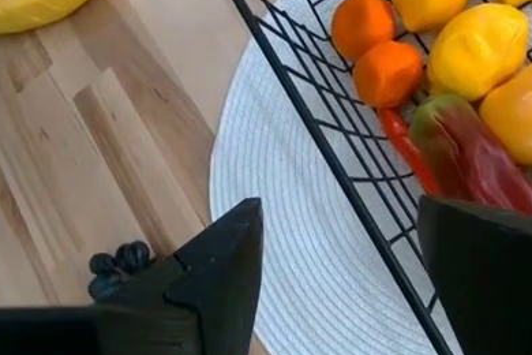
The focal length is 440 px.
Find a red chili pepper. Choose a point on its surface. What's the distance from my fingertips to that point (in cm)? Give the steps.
Where the fingertips would meet: pixel (345, 214), depth ≈ 10.9 cm
Red chili pepper: pixel (479, 176), depth ≈ 23.5 cm
Ahead = object depth - fingertip depth = 23.5 - 10.9 = 12.6 cm
Right of the fingertips ≈ 8.4 cm
Down from the fingertips ≈ 0.1 cm
Total distance = sqrt(ahead^2 + right^2 + down^2) = sqrt(12.6^2 + 8.4^2 + 0.1^2) = 15.1 cm
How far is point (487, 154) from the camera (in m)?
0.24
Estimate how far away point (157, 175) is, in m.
0.34
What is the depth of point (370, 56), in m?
0.27
